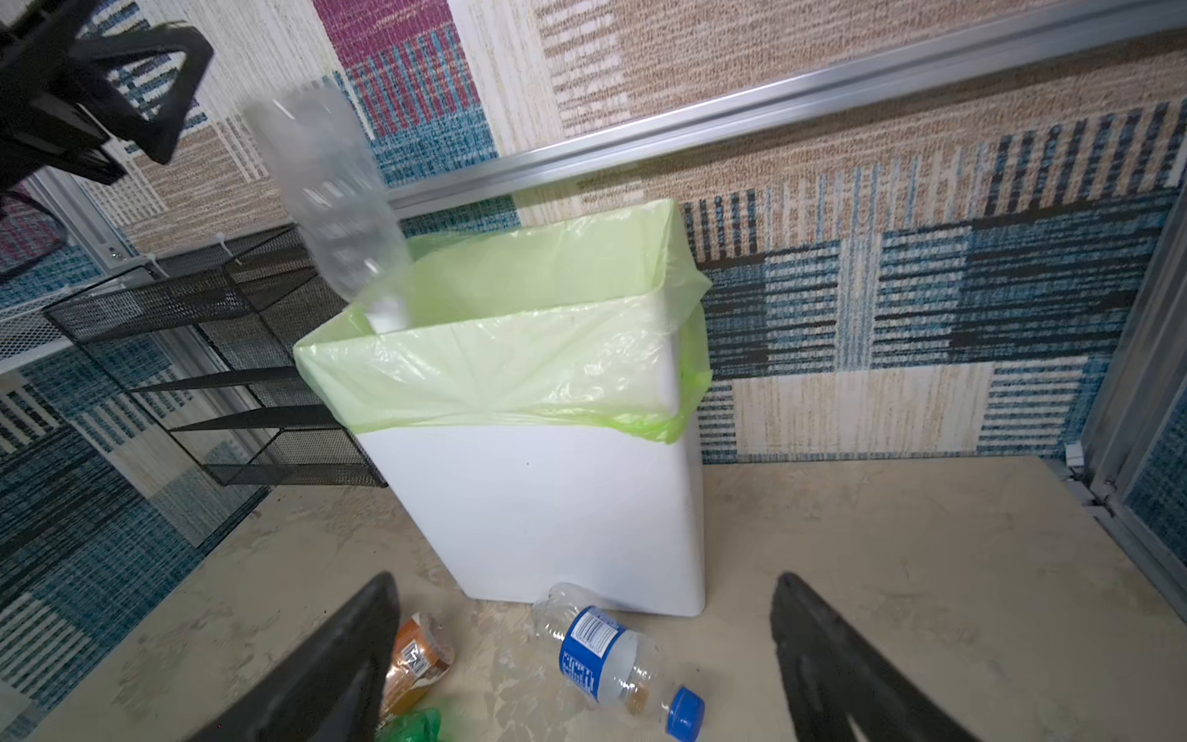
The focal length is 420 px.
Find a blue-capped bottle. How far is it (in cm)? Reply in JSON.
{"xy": [612, 660], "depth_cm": 33.3}
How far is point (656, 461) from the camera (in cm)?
28.8
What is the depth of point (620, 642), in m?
0.34
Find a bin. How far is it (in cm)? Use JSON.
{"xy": [517, 410], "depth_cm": 28.7}
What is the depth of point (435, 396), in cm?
29.7
